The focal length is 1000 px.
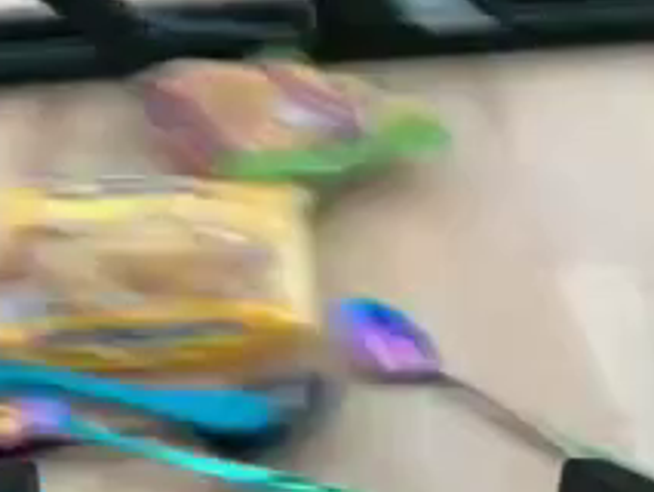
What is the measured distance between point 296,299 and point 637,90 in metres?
0.282

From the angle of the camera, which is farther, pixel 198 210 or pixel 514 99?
pixel 514 99

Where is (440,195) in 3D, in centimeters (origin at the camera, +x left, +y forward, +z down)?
(-5.5, 51.1, -2.4)

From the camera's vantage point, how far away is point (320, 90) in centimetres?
51.4

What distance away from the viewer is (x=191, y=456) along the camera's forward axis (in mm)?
363

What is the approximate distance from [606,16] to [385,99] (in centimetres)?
15.4

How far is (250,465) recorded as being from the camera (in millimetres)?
360

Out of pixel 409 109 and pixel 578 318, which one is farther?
pixel 409 109

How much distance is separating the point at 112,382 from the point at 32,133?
23.2 cm

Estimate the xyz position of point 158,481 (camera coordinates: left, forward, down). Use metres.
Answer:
(0.063, 0.357, 0.087)

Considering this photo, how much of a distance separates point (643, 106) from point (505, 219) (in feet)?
0.455

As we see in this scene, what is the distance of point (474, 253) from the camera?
470 mm

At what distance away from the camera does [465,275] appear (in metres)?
0.457

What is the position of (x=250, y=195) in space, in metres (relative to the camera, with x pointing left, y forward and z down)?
(0.037, 0.465, -0.023)

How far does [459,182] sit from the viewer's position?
0.519m

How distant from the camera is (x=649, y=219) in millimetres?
492

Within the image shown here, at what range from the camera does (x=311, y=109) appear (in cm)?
50.2

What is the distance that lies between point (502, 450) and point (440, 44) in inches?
12.50

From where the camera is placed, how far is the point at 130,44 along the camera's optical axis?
0.599m

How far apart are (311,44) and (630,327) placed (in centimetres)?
28.2
